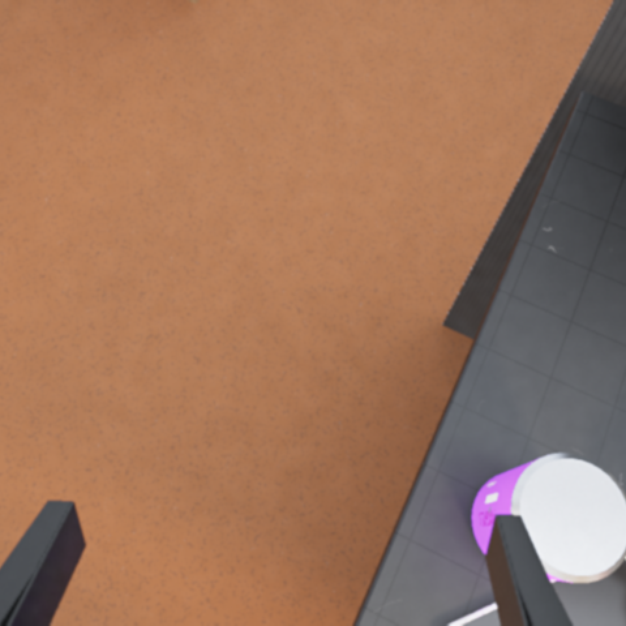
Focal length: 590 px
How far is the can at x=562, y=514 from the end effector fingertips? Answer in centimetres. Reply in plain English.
The can at x=562, y=514 is 26.6 cm away.

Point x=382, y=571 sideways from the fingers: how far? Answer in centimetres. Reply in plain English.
Maybe 3.9 cm to the right.

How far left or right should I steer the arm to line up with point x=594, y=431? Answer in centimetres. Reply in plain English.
From here, 21.5 cm to the right.

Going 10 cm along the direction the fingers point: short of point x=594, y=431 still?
Yes

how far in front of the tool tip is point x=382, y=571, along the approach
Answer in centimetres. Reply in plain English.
Roughly 18.8 cm ahead of the tips.

